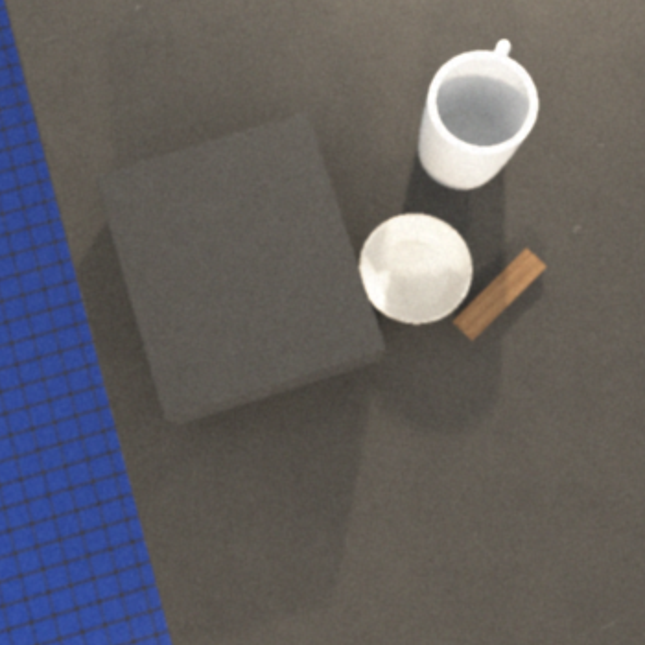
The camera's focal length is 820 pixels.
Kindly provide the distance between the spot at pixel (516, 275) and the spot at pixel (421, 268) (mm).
79 mm
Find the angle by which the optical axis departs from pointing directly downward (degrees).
10 degrees
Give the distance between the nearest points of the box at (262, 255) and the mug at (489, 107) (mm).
85 mm
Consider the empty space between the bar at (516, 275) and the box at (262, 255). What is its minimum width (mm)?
69 mm
